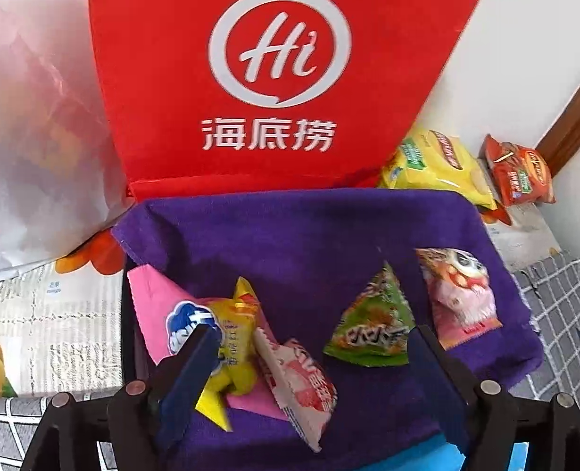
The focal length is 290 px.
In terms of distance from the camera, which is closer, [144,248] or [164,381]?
[164,381]

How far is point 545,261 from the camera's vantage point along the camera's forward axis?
0.287 metres

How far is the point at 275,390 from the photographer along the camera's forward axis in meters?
0.135

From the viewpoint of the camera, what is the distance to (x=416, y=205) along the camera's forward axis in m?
0.272

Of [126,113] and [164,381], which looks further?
[126,113]

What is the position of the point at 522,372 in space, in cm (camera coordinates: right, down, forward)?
(19.2, 11.2, 16.3)

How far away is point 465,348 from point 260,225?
20.7 cm

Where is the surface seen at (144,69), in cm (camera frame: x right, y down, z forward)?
(-8.7, -9.8, 13.5)

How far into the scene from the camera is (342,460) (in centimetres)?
12.6

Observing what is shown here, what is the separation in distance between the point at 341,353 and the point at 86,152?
247 millimetres

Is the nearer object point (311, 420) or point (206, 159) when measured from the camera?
point (311, 420)

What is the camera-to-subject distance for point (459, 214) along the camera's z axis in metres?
0.275

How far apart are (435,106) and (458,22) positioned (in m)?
0.221

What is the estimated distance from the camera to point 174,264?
0.686ft

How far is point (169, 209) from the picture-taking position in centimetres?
21.6

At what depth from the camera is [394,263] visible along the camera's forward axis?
249mm

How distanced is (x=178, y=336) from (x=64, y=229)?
0.505 feet
